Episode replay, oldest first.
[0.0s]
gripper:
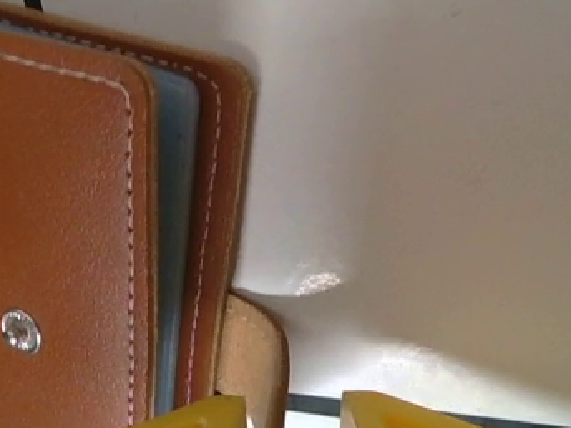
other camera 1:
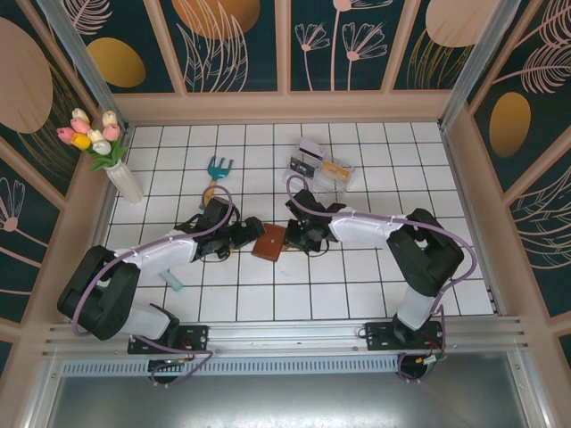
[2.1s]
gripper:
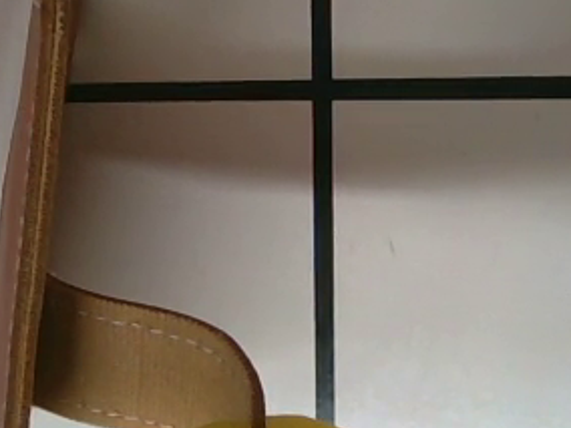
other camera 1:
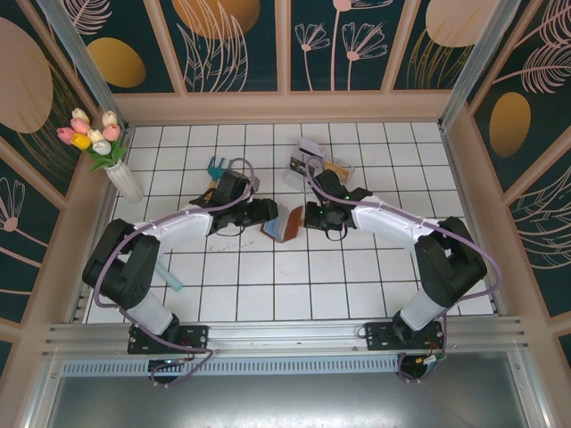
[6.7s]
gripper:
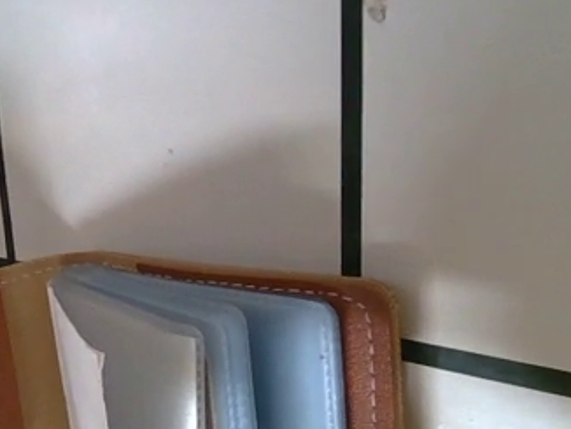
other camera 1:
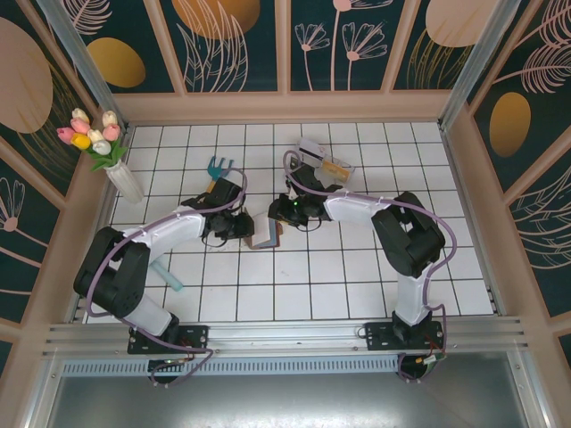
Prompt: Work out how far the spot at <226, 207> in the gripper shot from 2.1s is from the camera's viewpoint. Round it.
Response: ~0.16 meters

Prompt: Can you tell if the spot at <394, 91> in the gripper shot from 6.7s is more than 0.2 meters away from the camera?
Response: No

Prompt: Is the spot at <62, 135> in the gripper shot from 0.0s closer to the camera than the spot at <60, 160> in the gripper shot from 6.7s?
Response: Yes

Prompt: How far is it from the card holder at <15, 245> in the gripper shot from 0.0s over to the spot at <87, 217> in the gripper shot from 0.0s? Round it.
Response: ~0.02 meters

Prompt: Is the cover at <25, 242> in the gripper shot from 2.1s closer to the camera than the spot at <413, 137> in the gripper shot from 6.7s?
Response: No

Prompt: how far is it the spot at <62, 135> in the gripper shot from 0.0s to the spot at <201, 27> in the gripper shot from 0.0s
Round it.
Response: ~0.03 meters

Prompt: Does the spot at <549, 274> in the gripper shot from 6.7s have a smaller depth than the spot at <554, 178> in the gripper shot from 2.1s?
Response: Yes

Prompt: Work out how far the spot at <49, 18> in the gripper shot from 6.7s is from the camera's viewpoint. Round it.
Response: ~0.15 meters

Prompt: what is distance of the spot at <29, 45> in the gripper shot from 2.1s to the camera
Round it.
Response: ~0.15 meters

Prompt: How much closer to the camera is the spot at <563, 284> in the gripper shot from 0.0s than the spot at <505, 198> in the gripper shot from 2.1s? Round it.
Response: 0.06 meters

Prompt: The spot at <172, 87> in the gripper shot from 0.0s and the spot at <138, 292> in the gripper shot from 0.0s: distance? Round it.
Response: ~0.03 meters

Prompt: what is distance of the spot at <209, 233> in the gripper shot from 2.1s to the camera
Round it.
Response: ~0.16 meters

